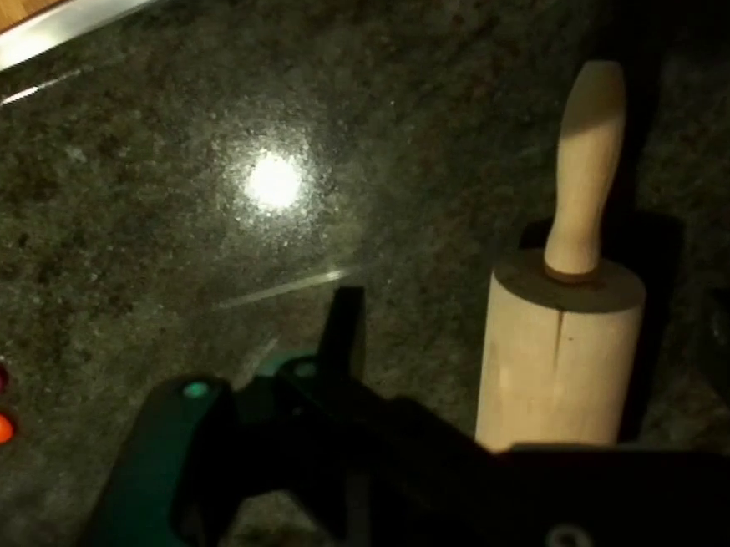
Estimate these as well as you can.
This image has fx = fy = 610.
**Going from the bottom of the image toward the top, which do you get to later: the tan handle or the rolling pin?**
the tan handle

**Of the two upright gridlines in a rule-of-thirds overlay, which one, right or left, is more distant from the rolling pin?**
left

**If this picture were projected onto a translucent screen, which side would the tan handle be on for someone watching from behind it: left or right?**
left

**With scissors working down from the picture's top, which of the tan handle or the rolling pin do they reach first?**
the tan handle

